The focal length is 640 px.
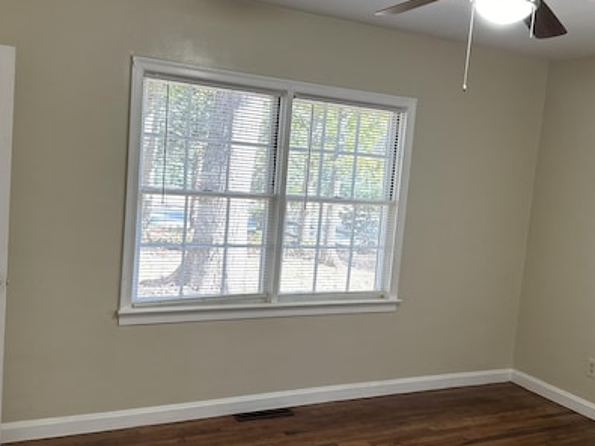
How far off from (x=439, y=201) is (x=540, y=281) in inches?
41.7

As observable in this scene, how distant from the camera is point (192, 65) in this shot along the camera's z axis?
3.63m

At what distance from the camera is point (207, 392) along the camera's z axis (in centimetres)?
393

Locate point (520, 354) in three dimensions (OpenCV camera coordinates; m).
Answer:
(1.75, 1.03, 4.90)

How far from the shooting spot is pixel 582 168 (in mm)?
4455

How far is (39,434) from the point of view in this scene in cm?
352

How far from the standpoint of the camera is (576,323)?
445 cm

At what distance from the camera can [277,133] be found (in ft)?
12.9

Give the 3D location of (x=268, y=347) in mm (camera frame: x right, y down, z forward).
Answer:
(-178, 789, 4075)

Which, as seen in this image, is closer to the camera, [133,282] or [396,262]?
[133,282]

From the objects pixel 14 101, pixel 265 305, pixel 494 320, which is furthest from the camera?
pixel 494 320

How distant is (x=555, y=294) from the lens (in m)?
4.63

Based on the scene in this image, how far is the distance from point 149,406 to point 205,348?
0.45m

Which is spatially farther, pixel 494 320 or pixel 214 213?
pixel 494 320

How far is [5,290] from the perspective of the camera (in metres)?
3.21

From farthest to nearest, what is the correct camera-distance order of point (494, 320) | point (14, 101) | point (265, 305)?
point (494, 320) > point (265, 305) > point (14, 101)

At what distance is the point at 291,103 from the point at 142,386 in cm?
189

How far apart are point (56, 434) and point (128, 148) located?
63.0 inches

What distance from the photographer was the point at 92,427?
3637 mm

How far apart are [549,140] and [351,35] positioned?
5.87 feet

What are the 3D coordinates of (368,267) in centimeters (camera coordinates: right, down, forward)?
(49, 31, 440)

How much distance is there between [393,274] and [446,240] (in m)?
0.50

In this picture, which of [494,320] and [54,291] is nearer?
[54,291]
